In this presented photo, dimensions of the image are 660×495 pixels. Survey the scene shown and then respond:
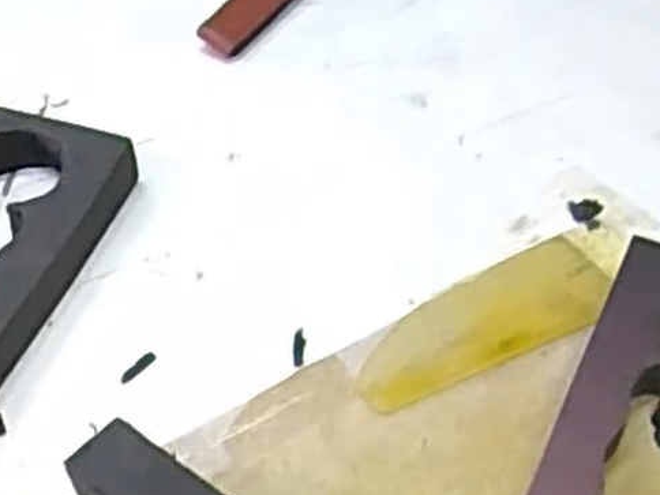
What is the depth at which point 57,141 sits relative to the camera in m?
0.436

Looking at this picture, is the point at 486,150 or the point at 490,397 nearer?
the point at 490,397

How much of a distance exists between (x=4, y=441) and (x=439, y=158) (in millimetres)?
209

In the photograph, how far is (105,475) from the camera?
12.80 inches

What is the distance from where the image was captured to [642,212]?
42.7 centimetres

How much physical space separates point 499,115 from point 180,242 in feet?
0.488

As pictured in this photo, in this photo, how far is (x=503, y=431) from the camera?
35.8 cm

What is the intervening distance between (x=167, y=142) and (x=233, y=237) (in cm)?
6.9

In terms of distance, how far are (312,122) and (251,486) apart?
0.587 feet

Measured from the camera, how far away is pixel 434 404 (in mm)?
365

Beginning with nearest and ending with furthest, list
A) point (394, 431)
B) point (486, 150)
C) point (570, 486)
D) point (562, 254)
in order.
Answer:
point (570, 486) → point (394, 431) → point (562, 254) → point (486, 150)

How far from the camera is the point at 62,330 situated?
395mm

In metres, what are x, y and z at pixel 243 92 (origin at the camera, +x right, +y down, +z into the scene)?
(-0.039, -0.069, 0.481)

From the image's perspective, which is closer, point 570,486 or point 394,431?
point 570,486

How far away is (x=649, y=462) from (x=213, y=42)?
26.9 centimetres

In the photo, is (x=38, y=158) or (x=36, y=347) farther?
(x=38, y=158)

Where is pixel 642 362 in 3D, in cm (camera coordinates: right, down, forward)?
(10.2, 3.8, 35.5)

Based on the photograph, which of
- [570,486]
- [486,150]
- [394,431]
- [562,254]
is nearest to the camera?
[570,486]

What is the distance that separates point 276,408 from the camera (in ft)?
1.202

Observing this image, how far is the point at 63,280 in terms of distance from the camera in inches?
15.56

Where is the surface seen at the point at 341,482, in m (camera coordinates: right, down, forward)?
(0.004, 0.077, 0.346)

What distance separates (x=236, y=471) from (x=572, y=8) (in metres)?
0.284

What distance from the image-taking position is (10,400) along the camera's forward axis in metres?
0.373
